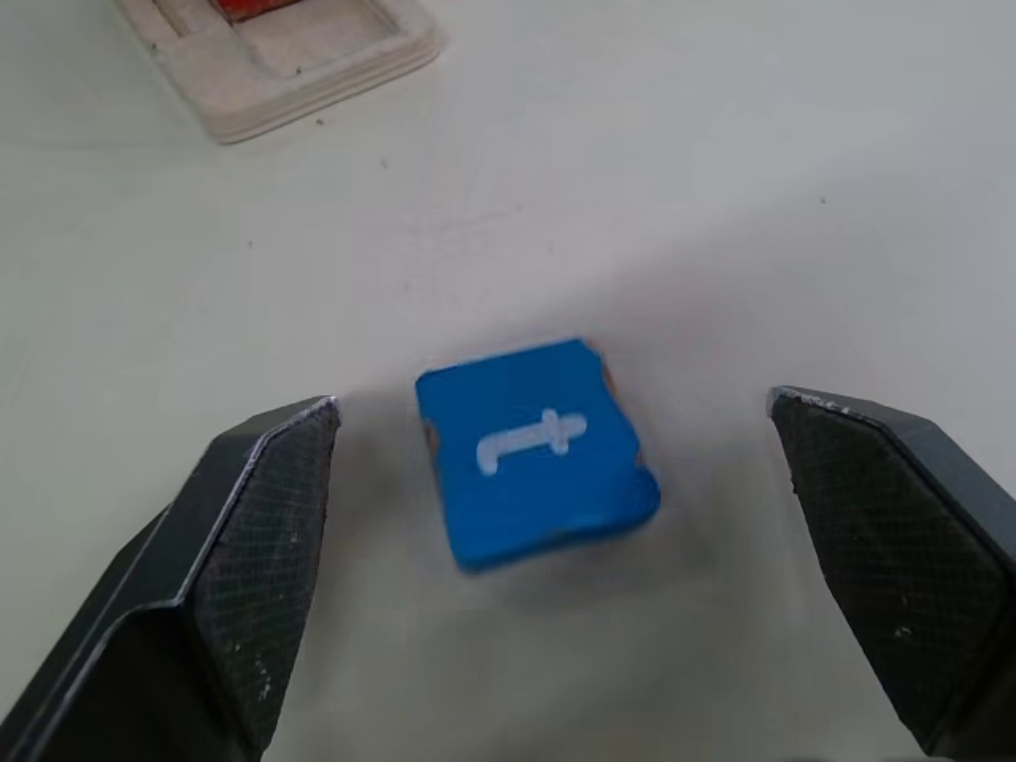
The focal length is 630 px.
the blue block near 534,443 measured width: 3.1 centimeters
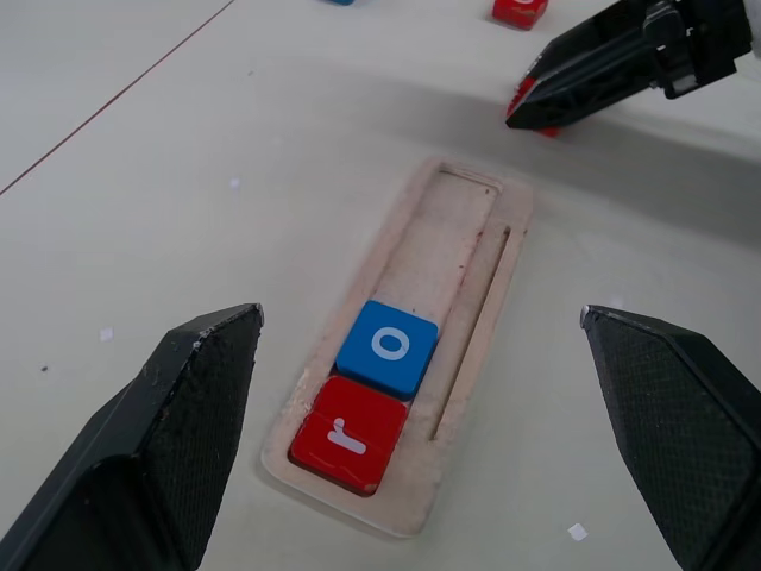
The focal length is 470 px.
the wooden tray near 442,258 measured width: 5.9 centimeters
